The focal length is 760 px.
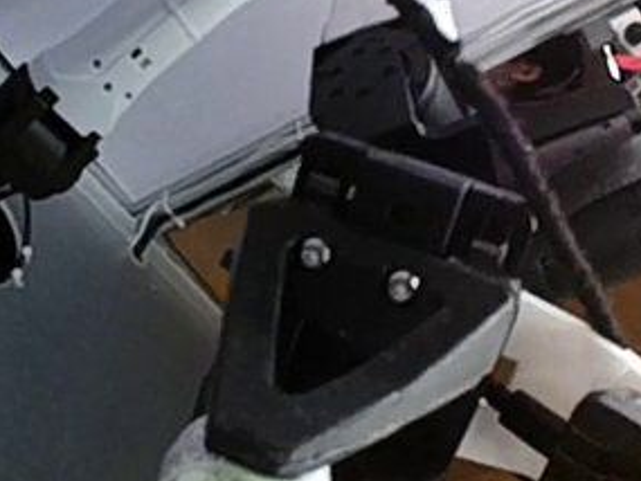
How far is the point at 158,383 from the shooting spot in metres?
0.741

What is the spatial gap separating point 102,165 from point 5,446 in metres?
0.367

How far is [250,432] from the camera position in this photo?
4.41 inches

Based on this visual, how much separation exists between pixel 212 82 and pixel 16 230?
249 millimetres

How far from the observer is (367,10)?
0.330 meters

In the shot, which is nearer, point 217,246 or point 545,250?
point 545,250

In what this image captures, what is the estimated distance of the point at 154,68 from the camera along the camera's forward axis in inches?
19.44

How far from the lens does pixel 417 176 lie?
183 mm

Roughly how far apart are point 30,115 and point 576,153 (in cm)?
36.0

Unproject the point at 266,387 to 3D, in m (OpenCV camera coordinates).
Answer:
(-0.009, 0.024, 0.123)

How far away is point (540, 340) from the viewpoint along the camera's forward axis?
191 mm

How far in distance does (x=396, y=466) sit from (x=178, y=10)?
384mm

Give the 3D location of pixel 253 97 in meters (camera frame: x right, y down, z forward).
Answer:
(-0.068, -0.145, 0.758)

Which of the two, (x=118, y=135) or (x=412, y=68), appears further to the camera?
(x=118, y=135)

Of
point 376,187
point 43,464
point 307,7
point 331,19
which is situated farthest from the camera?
point 307,7

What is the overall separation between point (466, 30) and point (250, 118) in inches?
9.41

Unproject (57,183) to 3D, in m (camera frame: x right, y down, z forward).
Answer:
(-0.180, -0.038, 0.495)

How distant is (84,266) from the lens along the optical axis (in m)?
0.707

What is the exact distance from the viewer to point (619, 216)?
9.19 inches

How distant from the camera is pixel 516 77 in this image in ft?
2.424

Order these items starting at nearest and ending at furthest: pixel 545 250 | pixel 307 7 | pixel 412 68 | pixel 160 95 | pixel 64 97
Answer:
pixel 545 250
pixel 412 68
pixel 64 97
pixel 307 7
pixel 160 95

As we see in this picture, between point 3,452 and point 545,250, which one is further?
point 3,452

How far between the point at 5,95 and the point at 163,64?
110 millimetres
